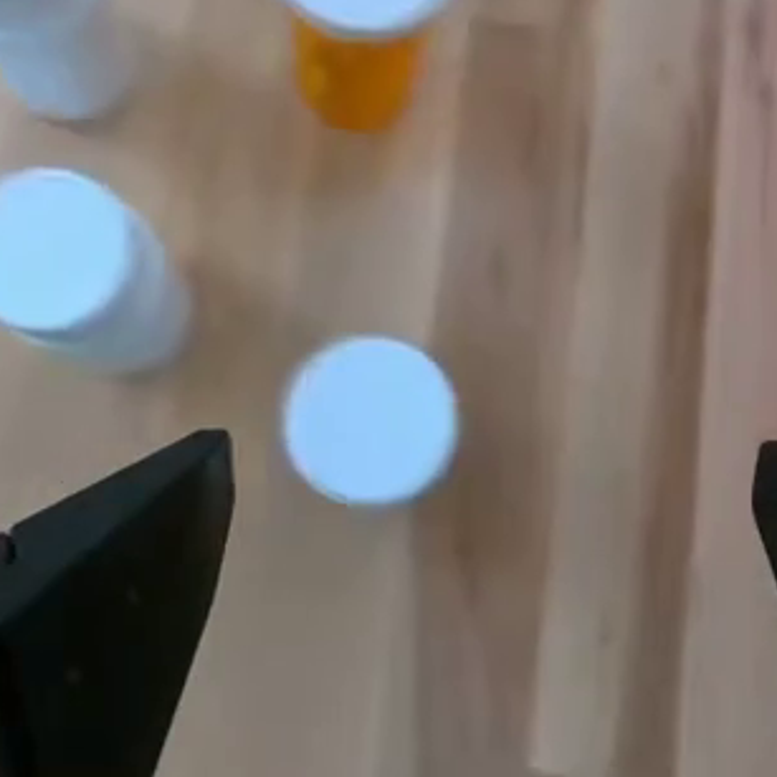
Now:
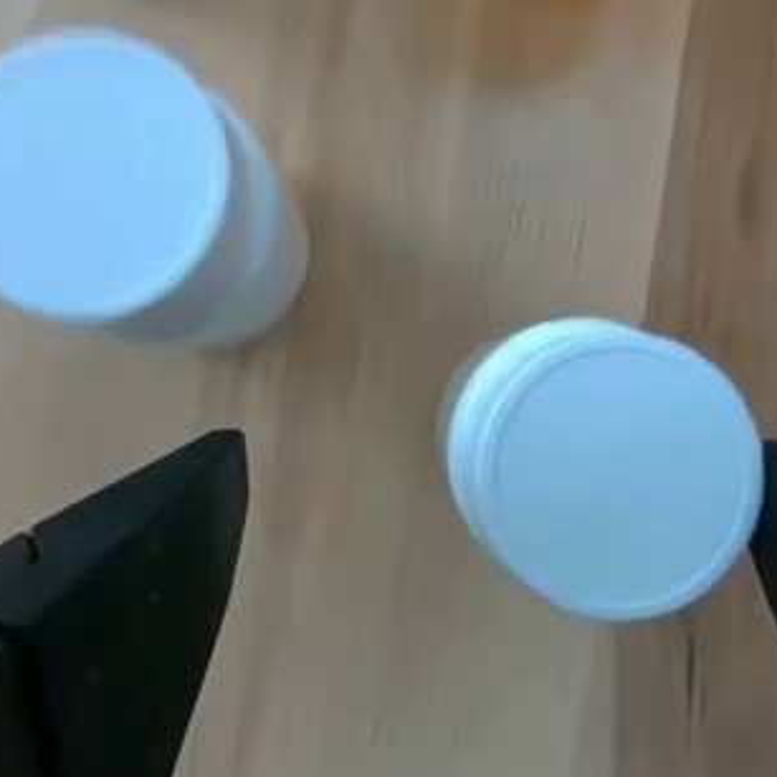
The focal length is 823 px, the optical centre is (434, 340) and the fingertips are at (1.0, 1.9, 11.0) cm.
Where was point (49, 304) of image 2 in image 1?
[27, 321]
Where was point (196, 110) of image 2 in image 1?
[111, 216]
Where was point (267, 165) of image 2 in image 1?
[159, 248]
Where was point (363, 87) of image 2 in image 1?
[231, 196]
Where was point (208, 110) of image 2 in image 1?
[119, 214]
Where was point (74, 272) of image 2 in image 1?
[40, 304]
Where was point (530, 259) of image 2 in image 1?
[348, 309]
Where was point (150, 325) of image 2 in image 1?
[85, 338]
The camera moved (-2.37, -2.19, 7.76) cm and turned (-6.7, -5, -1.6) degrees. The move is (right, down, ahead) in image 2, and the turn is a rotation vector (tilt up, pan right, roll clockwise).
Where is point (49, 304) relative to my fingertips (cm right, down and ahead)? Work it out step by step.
Match in image 1: (27, 321)
Lens distortion: small
Corrected for the turn = (27, 321) rotated by (6.7, 5, 1.6) degrees = (111, 216)
Disparity in y = 216 - 304 = -88 px
Pixels from centre = 216 - 340 = -124 px
Depth = (focal length × move down - pixels from centre × move ahead) / disparity = (823 × (-2.19) - (-124) × 7.76) / (-88) = (-1802.37 - (-962.24)) / (-88) = -840.13 / (-88) = 9.5 cm
Right of the camera = (x - centre x) × depth / focal length = (49 - 434) × 9.5 / 823 = -4.4 cm
Down from the camera = (y - centre y) × depth / focal length = (304 - 340) × 9.5 / 823 = -0.4 cm
From the fingertips = (right, down, depth) - fingertips = (-4.4, -0.4, 9.5) - (1.0, 1.9, 11.0) = (-5.4, -2.3, -1.5) cm
If I closed now, would that point be between the fingertips? no
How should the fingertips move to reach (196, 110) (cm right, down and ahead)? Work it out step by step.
Match in image 1: (111, 216)
Lens distortion: small
Corrected for the turn = (111, 216) rotated by (6.7, 5, 1.6) degrees = (189, 113)
Disparity in x = 189 - 196 = -7 px, too small to triangulate
Depth by eye ≈ 9.8 cm
Right of the camera = (x - centre x) × depth / focal length = (196 - 434) × 9.8 / 823 = -2.8 cm
Down from the camera = (y - centre y) × depth / focal length = (110 - 340) × 9.8 / 823 = -2.7 cm
From the fingertips = (right, down, depth) - fingertips = (-2.8, -2.7, 9.8) - (1.0, 1.9, 11.0) = (-3.8, -4.6, -1.2) cm
If I closed now, would that point be between the fingertips? no
